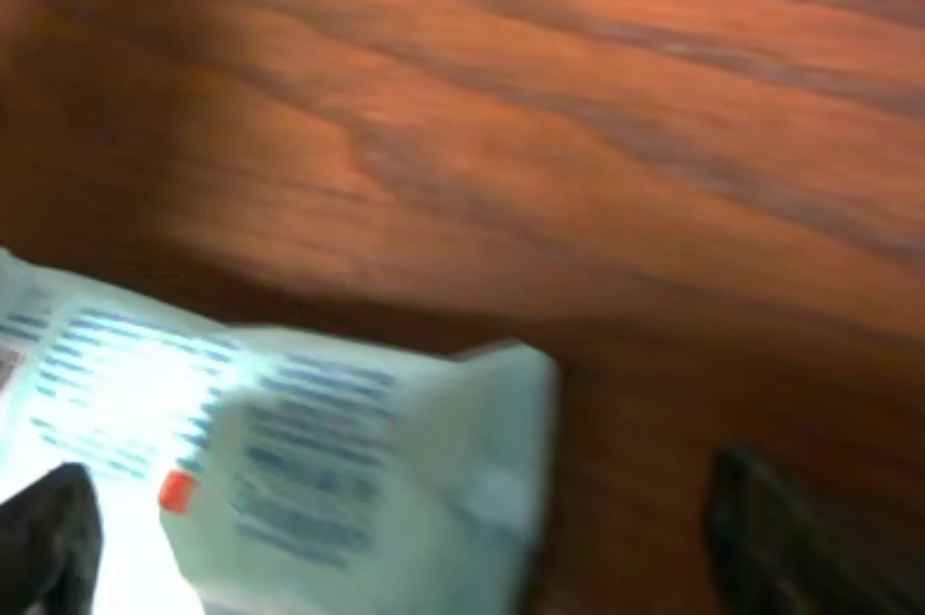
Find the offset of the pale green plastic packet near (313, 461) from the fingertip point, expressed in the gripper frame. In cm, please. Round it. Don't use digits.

Left: one centimetre, up: zero centimetres, forward: one centimetre

